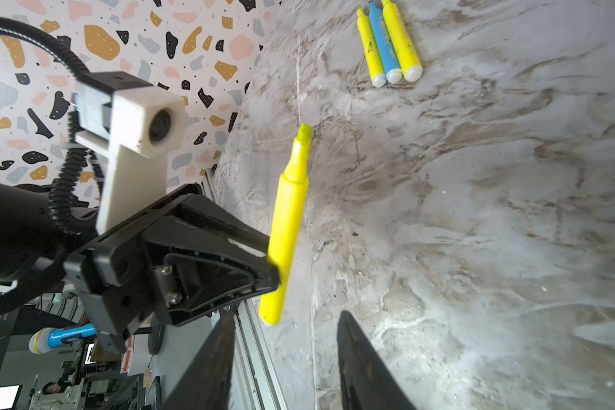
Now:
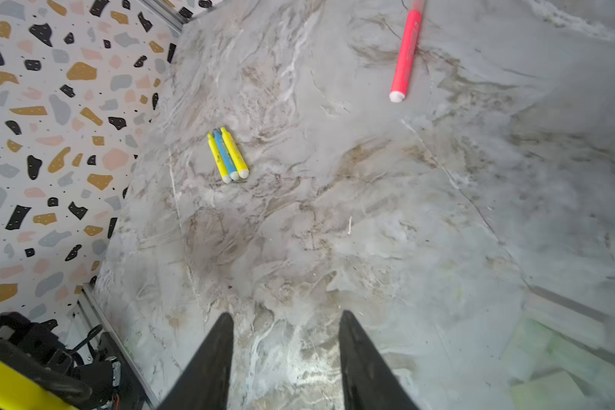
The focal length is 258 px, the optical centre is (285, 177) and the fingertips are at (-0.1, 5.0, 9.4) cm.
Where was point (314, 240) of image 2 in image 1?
[563, 226]
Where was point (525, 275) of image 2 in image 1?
out of view
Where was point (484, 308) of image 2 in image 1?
out of view
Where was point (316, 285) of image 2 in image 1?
[543, 311]
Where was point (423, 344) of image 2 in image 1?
out of view
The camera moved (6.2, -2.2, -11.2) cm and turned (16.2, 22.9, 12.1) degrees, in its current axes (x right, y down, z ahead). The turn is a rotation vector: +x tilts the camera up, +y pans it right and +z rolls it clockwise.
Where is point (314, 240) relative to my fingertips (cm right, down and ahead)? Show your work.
Match in image 1: (563, 226)
Lens distortion: small
Corrected for the turn = (563, 226) rotated by (-16.2, -22.9, -12.1) degrees = (419, 244)
Disparity in x = 419 − 314 = 105 px
Pixels from centre = 419 − 285 = 134 px
Depth = (focal length × move right − pixels from centre × move ahead) / disparity = (258 × 6.2 − 134 × (-11.2)) / 105 = (1599.6 − (-1500.8)) / 105 = 3100.4 / 105 = 29.5 cm
Right of the camera ≈ 3.3 cm
Down from the camera ≈ 6.7 cm
From the fingertips = (right, down, depth) − fingertips = (3.3, 6.7, 29.5) − (-0.1, 5.0, 9.4) = (3.4, 1.7, 20.1) cm
Between the fingers? no
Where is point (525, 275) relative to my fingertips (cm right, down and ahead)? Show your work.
Match in image 1: out of view, so can't triangulate
Estimated depth ≈ 18.5 cm
Right of the camera ≈ 17.2 cm
Down from the camera ≈ 6.6 cm
From the fingertips = (right, down, depth) − fingertips = (17.2, 6.6, 18.5) − (-0.1, 5.0, 9.4) = (17.3, 1.6, 9.1) cm
Between the fingers? no
